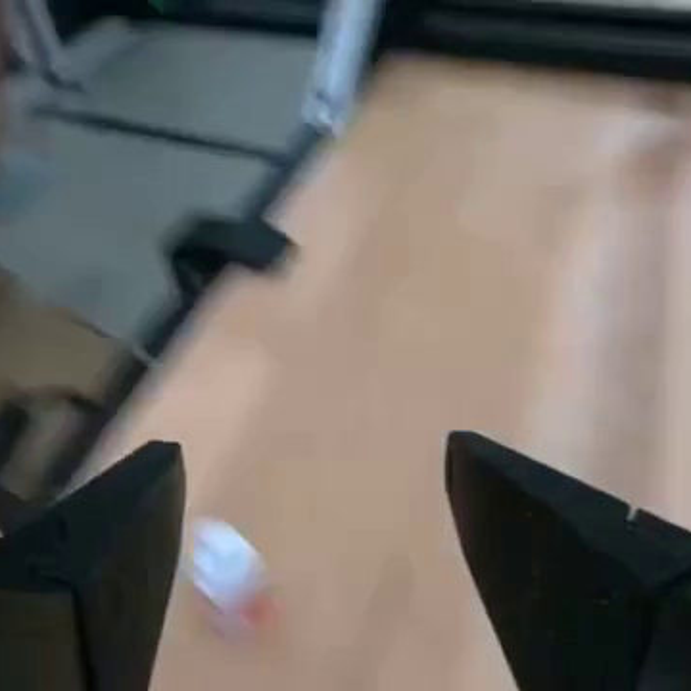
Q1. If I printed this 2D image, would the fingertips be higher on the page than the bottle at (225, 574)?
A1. yes

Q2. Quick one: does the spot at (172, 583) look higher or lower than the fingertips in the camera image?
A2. lower

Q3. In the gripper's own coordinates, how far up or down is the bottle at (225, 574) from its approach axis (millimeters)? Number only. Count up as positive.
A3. -56

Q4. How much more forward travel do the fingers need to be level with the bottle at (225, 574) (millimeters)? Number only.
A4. 36

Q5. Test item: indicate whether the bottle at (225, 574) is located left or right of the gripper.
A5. left

